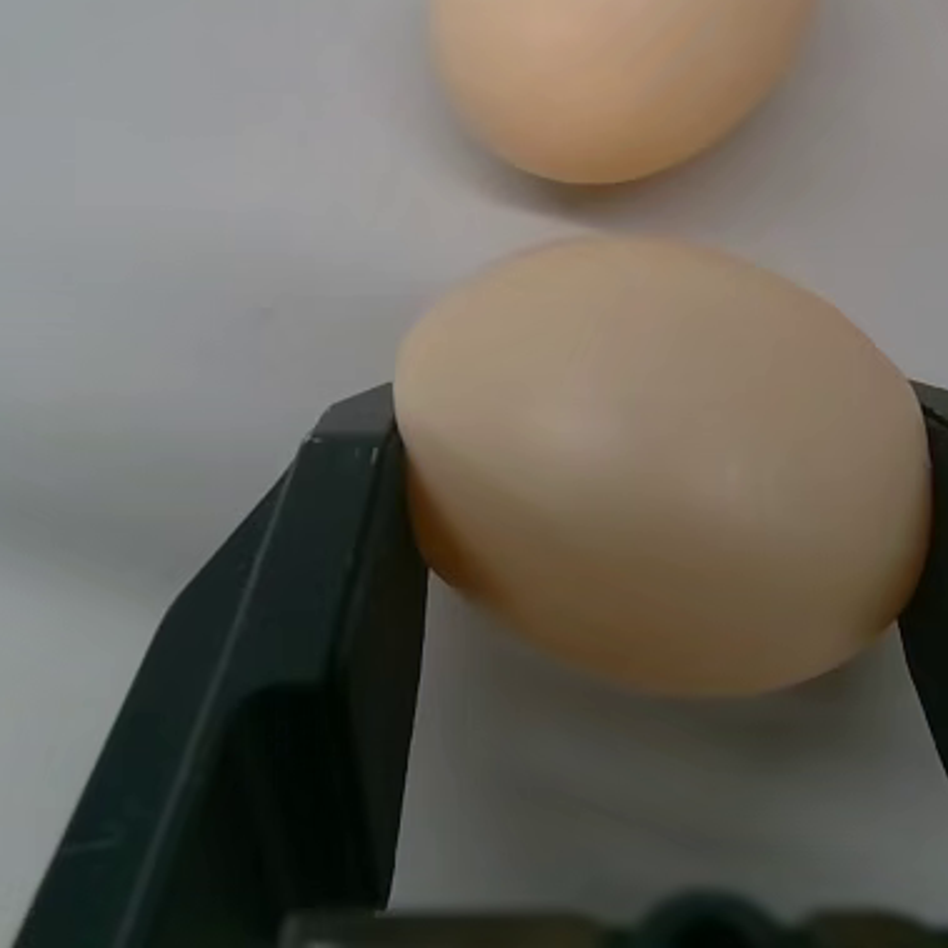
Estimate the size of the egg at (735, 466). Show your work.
Actual size ≈ 4.1 cm
Edge pixels: (408, 466), (926, 466)
Apparent size = 926 − 408 = 518 px
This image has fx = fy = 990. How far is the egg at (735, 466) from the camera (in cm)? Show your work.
Distance = focal length × actual size ÷ apparent size = 990 × 4.1 ÷ 518 = 7.8 cm
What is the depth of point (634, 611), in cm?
7.5
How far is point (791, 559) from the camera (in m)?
0.073
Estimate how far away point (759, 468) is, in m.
0.073
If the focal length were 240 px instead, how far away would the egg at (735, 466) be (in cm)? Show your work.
Distance = focal length × actual size ÷ apparent size = 240 × 4.1 ÷ 518 = 1.9 cm
